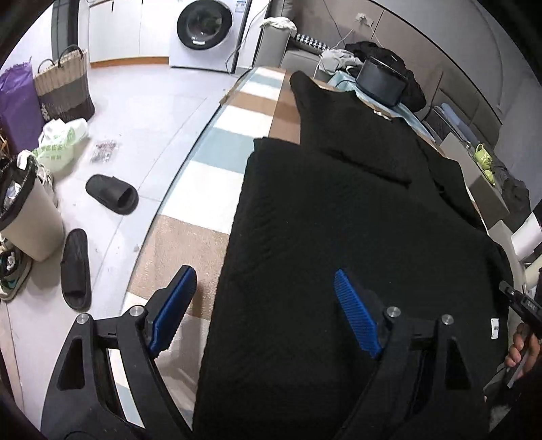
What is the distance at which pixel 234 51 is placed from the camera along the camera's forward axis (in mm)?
1472

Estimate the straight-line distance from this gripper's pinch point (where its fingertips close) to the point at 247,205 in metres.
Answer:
0.054

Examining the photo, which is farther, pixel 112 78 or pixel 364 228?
pixel 112 78

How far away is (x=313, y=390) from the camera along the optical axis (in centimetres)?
8.9

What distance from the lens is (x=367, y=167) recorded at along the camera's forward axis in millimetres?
248

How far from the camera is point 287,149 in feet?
0.672

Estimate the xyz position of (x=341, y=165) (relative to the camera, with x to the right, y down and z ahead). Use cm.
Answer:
(8.6, -5.6, 21.4)

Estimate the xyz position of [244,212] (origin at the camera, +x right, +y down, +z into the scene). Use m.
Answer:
(-0.015, -0.002, 0.159)

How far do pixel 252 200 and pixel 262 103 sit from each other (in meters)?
0.227

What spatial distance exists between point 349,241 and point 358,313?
90mm

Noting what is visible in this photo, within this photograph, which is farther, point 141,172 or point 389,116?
point 141,172

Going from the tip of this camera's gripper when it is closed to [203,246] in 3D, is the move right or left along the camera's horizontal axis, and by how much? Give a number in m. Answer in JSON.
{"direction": "left", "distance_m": 0.046}

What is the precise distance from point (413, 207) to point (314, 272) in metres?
0.174

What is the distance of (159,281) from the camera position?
5.08 inches

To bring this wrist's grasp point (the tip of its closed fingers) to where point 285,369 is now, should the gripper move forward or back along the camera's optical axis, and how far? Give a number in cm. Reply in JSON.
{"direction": "back", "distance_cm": 3.5}

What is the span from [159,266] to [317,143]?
8.86 inches

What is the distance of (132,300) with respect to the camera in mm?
114

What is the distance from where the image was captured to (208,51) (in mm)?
1466

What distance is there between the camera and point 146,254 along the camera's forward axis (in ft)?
0.451

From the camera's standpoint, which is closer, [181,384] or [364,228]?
[181,384]

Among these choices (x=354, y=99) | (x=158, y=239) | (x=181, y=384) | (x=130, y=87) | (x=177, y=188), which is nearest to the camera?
(x=181, y=384)

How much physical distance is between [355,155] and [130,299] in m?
0.291

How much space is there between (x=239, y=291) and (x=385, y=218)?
16.0 centimetres

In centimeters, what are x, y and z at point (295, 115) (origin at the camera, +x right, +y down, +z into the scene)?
(5.0, -16.0, 30.5)

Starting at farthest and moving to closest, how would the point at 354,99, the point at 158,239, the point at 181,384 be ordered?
the point at 354,99 → the point at 158,239 → the point at 181,384

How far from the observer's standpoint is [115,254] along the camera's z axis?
57.7 cm

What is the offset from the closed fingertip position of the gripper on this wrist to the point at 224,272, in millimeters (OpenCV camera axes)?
(-26, 3, 3)
